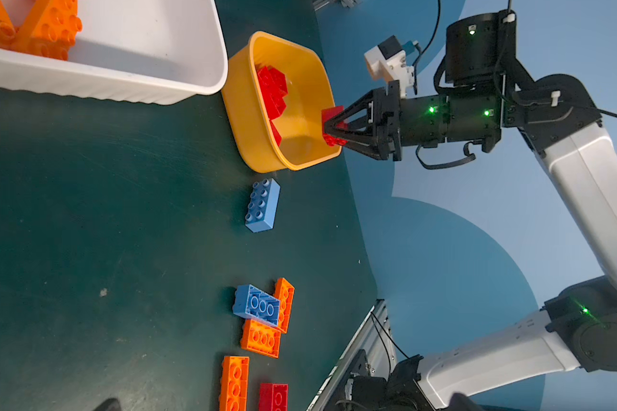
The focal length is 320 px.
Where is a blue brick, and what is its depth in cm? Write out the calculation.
Position in the image: (263, 198)
Edge pixels: (257, 232), (267, 179)
Size in the image = √((267 - 257)² + (232 - 179)²) = 54 px
Actual size ≈ 6.6 cm
Depth = focal length · actual size / size in the image = 320 · 6.6 / 54 = 39.1 cm
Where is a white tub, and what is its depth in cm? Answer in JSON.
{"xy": [149, 53], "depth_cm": 31.9}
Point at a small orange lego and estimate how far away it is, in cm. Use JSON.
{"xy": [235, 375], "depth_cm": 34.7}
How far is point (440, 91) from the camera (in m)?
0.396
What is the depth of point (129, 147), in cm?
28.6
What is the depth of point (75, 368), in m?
0.226
